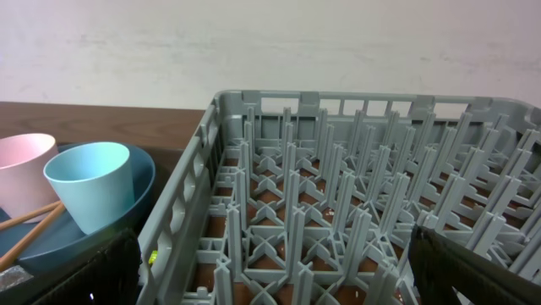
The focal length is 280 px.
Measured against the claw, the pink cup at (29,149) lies left.
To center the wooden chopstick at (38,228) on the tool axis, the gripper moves 22 cm left and 10 cm down.
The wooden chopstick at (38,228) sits 28 cm from the gripper's fingertips.
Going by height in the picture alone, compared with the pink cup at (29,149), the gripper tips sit lower.
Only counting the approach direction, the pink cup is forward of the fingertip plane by 21 cm.
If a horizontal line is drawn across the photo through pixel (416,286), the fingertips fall above it.
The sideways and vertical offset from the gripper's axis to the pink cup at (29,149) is 27 cm left and 6 cm down.
